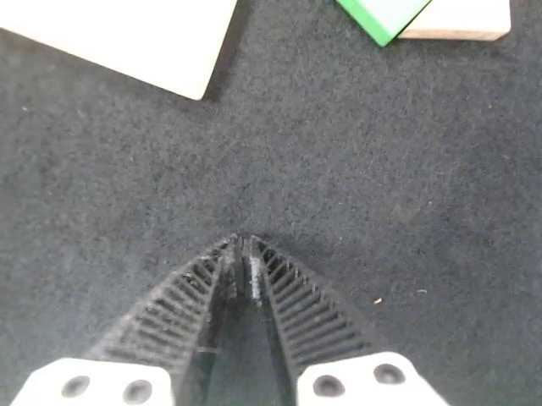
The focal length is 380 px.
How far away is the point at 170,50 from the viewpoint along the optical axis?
11.5 cm

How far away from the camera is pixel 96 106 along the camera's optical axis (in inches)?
4.49

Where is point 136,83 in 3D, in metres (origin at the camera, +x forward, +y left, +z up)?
(0.115, 0.039, 0.034)

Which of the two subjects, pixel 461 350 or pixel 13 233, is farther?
pixel 461 350

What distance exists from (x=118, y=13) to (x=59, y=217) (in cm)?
6.3

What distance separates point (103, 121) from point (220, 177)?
0.038 metres

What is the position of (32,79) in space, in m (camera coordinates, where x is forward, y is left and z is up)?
(0.112, 0.068, 0.034)

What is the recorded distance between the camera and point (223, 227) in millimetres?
115

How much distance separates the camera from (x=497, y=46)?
0.122 meters

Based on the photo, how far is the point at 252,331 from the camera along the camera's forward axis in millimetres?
121

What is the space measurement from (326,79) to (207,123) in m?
0.040

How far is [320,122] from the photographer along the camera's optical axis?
0.122m

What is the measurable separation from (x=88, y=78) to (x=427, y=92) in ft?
0.338

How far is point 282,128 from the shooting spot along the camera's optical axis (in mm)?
121

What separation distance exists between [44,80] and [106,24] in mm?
24

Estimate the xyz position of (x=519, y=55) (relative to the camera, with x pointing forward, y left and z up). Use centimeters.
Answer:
(12.3, -8.1, 4.5)

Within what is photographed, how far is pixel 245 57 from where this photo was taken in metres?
0.119

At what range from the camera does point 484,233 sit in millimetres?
128

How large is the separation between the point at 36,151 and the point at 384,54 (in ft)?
0.359
